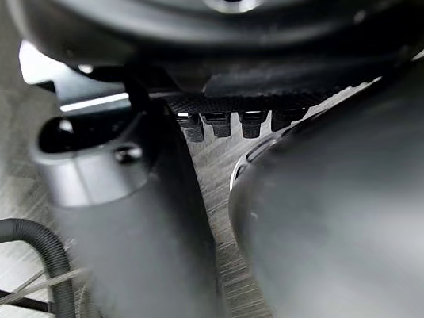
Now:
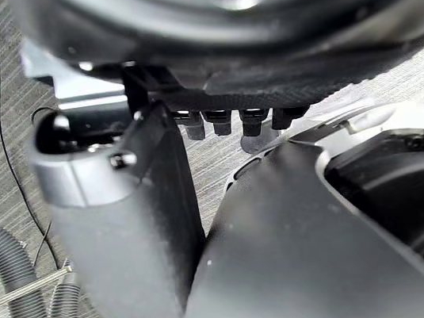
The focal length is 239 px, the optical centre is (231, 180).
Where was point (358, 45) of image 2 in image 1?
on the gripper
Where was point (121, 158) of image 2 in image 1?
moved
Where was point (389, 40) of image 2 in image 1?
on the gripper
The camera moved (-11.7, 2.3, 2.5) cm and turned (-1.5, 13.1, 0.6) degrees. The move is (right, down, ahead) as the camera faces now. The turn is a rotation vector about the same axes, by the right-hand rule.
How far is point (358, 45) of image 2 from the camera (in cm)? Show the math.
In image 1: it moves with the camera, so can't triangulate
Depth by eye ≈ 4.8 cm
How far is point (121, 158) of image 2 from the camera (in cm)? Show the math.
In image 1: it moved, so can't triangulate
Depth by eye ≈ 5.0 cm
